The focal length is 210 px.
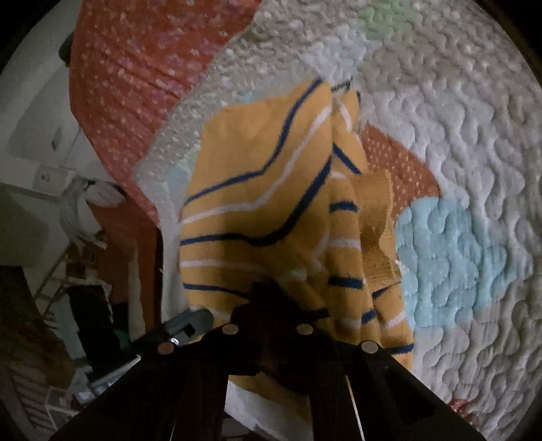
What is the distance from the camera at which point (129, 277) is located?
1797 mm

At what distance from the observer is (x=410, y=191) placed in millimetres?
108

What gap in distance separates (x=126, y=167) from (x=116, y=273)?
186.8 cm

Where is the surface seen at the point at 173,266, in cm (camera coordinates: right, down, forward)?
(-21.1, 7.7, 43.5)

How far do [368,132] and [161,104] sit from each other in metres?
0.42

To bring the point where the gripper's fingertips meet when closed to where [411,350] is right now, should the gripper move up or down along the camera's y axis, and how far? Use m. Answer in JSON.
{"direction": "down", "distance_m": 0.034}

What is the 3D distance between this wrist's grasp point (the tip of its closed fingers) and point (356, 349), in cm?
7.1

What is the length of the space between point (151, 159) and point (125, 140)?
0.11 metres

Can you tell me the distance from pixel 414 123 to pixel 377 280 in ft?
0.36

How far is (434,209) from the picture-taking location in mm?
96

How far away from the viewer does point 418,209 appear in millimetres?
104

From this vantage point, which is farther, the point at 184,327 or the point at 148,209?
the point at 148,209

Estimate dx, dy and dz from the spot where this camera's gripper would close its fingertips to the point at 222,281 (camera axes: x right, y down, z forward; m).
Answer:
(-0.033, -0.001, 0.016)

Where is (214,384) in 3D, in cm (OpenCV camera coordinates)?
(-1.7, 5.0, 5.4)

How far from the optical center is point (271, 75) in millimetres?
246

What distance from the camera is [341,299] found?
9.6 centimetres

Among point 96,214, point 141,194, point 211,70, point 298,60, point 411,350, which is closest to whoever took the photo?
point 411,350

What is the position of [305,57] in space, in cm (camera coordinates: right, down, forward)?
(5.2, -23.6, 20.4)

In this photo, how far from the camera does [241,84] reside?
27.8 cm

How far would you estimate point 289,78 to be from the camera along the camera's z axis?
0.751 feet

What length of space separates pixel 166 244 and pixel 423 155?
59.5cm

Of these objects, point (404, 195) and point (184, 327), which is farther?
point (184, 327)

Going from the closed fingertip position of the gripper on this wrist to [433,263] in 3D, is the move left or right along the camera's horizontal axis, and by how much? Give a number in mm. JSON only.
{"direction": "right", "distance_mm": 97}

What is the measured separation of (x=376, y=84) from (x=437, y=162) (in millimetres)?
97

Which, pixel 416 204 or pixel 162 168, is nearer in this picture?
pixel 416 204

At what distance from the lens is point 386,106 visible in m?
0.12

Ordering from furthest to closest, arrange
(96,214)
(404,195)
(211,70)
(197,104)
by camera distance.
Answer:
(96,214), (197,104), (211,70), (404,195)
